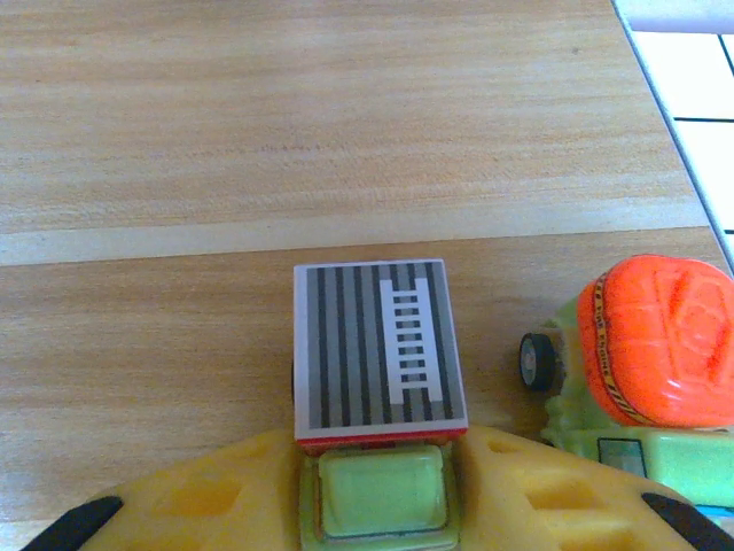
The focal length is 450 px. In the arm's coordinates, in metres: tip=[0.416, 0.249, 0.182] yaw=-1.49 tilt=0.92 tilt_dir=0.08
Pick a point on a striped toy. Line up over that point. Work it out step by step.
Striped toy: pixel (379, 351)
Spot straight below the gripper: (376, 447)
Offset right in the picture ≈ 0.001 m
Offset up in the picture ≈ 0.010 m
Picture right, in the arm's axes = (cos(yaw), sin(yaw)) = (cos(-1.49), sin(-1.49)) = (0.081, -0.997)
Picture up, in the arm's axes = (-sin(yaw), cos(yaw)) = (0.997, 0.081)
Move = offset right × picture right + offset up × picture up = 0.001 × (0.081, -0.997) + 0.010 × (0.997, 0.081) = (0.010, 0.000) m
New position = tip + move = (0.416, 0.249) + (0.010, 0.000) = (0.426, 0.249) m
Distance to move = √(0.010² + 0.000²) = 0.010 m
Lined up before the move (within 0.02 m)? 0.010 < 0.02, so yes
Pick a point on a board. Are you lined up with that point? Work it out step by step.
Board: pixel (288, 138)
Spot straight below the gripper: (376, 447)
Offset right in the picture ≈ -0.025 m
Offset up in the picture ≈ 0.089 m
Picture right, in the arm's axes = (cos(yaw), sin(yaw)) = (cos(-1.49), sin(-1.49)) = (0.081, -0.997)
Picture up, in the arm's axes = (-sin(yaw), cos(yaw)) = (0.997, 0.081)
Move = offset right × picture right + offset up × picture up = -0.025 × (0.081, -0.997) + 0.089 × (0.997, 0.081) = (0.087, 0.032) m
New position = tip + move = (0.416, 0.249) + (0.087, 0.032) = (0.503, 0.281) m
Distance to move = √(0.087² + 0.032²) = 0.093 m
Lined up (within 0.02 m)? 0.093 ≥ 0.02, so no
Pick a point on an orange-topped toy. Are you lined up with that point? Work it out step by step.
Orange-topped toy: pixel (660, 339)
Spot straight below the gripper: (376, 447)
Offset right in the picture ≈ 0.047 m
Offset up in the picture ≈ 0.013 m
Picture right, in the arm's axes = (cos(yaw), sin(yaw)) = (cos(-1.49), sin(-1.49)) = (0.081, -0.997)
Picture up, in the arm's axes = (-sin(yaw), cos(yaw)) = (0.997, 0.081)
Move = offset right × picture right + offset up × picture up = 0.047 × (0.081, -0.997) + 0.013 × (0.997, 0.081) = (0.017, -0.046) m
New position = tip + move = (0.416, 0.249) + (0.017, -0.046) = (0.433, 0.203) m
Distance to move = √(0.017² + (-0.046)²) = 0.049 m
Lined up (within 0.02 m)? 0.049 ≥ 0.02, so no
